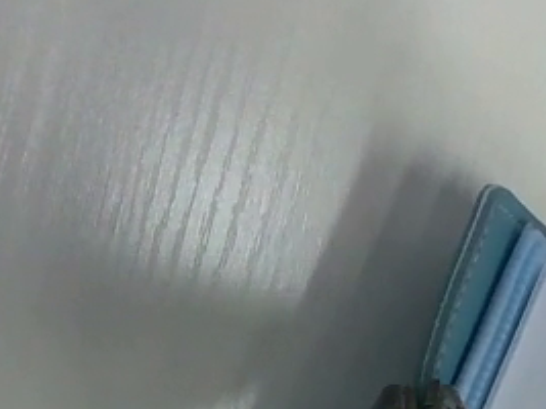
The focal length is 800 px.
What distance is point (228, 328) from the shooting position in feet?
0.49

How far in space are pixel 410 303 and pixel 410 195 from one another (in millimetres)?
24

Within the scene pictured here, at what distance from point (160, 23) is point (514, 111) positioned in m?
0.08

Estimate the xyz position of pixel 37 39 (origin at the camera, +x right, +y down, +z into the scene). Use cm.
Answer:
(-3.3, -2.3, 12.7)

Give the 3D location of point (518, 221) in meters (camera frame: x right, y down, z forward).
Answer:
(0.046, 0.003, 0.145)

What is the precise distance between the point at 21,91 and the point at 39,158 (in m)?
0.01

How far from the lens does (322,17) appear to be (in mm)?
148

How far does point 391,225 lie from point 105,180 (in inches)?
2.28

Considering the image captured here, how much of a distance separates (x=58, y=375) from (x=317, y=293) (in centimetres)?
5.0

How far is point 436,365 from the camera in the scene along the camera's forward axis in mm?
140

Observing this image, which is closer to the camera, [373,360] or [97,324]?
[97,324]

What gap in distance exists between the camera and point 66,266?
0.13 m

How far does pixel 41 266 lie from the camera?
13.2 cm

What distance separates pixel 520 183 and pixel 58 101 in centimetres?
10.0

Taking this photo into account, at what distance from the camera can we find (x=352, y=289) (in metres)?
0.16

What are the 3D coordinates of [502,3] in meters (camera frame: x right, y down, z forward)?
(0.048, -0.042, 0.167)

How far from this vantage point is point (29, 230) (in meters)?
0.13

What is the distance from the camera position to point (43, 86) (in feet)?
0.42

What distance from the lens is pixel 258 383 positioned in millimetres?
154
